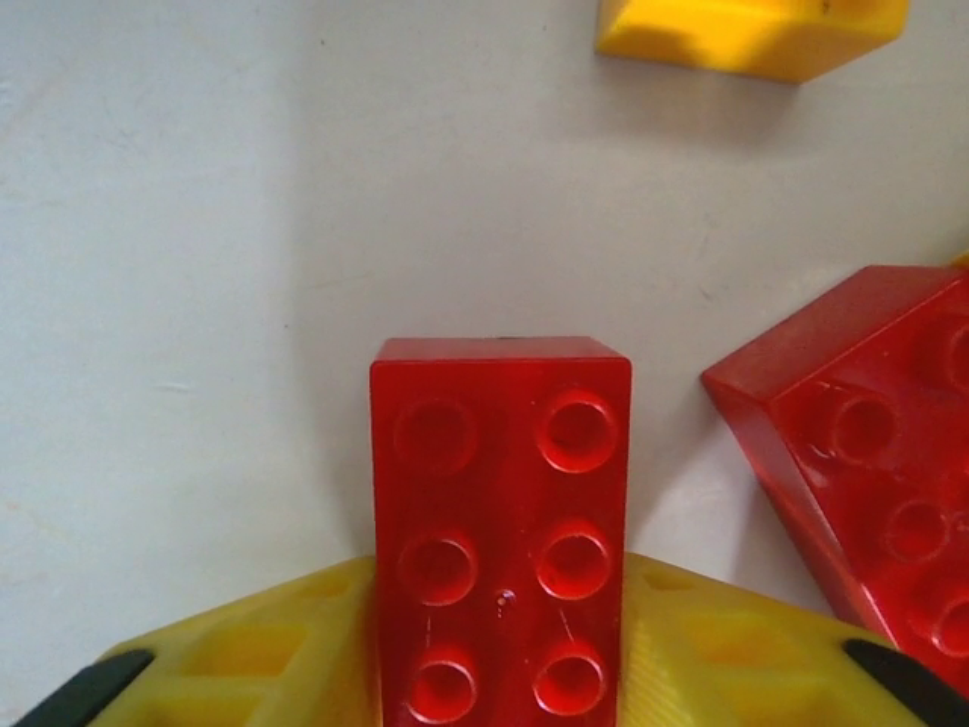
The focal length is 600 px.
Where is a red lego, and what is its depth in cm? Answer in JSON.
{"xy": [503, 432], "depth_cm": 6.9}
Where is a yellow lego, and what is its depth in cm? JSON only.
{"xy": [792, 41], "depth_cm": 7.2}
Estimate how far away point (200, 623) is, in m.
0.07
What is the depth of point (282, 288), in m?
0.09
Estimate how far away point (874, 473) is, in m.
0.07
